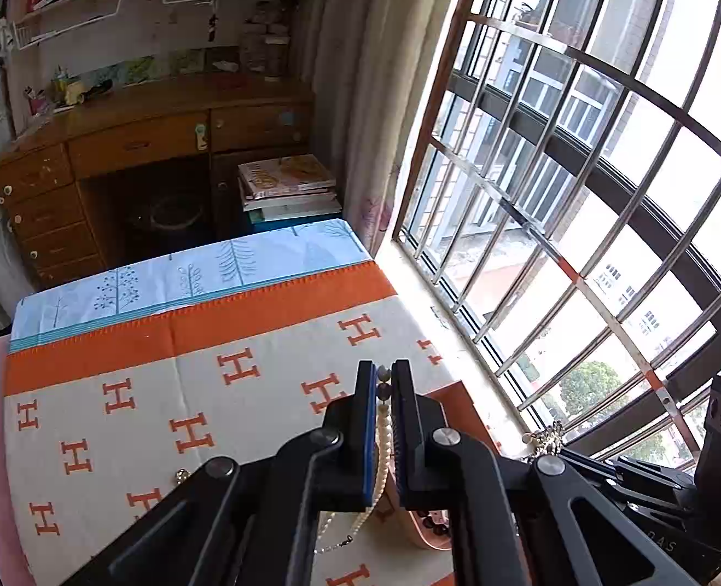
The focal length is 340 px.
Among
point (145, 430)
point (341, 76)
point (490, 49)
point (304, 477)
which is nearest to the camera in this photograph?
point (304, 477)

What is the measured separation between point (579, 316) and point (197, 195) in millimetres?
1325

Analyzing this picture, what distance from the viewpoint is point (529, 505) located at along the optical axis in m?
0.06

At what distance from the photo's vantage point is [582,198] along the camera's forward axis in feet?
1.75

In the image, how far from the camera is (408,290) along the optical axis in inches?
40.94

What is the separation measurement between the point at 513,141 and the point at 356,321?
56.0 cm

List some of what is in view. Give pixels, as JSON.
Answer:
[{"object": "pearl necklace", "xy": [382, 441]}]

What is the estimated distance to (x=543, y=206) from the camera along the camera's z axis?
63.3 cm

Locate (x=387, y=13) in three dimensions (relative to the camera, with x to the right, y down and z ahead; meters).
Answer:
(0.048, -0.585, 0.523)

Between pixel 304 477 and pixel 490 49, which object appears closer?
pixel 304 477

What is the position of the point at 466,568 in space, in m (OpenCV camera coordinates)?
(0.018, 0.050, 0.043)

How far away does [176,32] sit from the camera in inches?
35.85

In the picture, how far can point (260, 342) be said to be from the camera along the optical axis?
43.1 centimetres

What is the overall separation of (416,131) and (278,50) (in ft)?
2.31

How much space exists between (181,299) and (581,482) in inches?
20.05

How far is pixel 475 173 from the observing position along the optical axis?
77.0cm

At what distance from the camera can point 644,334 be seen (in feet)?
1.48

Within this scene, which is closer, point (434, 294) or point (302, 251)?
point (302, 251)
